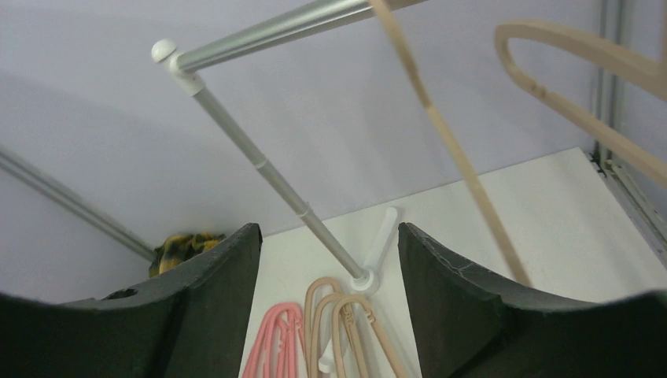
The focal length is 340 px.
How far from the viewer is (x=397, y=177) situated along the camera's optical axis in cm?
78.0

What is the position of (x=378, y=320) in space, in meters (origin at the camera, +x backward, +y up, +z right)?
(-0.646, -0.247, 0.089)

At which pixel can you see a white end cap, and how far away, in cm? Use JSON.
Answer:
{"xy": [163, 51], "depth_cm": 35.9}

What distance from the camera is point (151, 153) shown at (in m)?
0.777

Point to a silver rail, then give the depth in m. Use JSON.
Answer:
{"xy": [267, 35], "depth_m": 0.258}

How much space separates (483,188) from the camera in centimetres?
71.5

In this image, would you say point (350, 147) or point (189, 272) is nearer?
point (189, 272)

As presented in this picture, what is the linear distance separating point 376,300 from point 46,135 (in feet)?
2.654

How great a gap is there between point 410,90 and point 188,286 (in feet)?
2.002

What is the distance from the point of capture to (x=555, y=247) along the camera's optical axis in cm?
57.9

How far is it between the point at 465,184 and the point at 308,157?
0.352 metres

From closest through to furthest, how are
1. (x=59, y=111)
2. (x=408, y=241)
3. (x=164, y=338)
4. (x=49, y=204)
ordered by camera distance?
(x=164, y=338) < (x=408, y=241) < (x=59, y=111) < (x=49, y=204)

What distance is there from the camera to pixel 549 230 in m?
0.604

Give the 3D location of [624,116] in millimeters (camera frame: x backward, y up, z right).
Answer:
(-574, 126, 498)

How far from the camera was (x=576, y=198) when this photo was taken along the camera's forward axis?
0.617 m

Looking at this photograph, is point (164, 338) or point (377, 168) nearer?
point (164, 338)

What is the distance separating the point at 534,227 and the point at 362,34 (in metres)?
0.461

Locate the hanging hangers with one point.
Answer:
[581,49]

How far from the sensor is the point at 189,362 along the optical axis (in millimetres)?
75

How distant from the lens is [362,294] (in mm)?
680
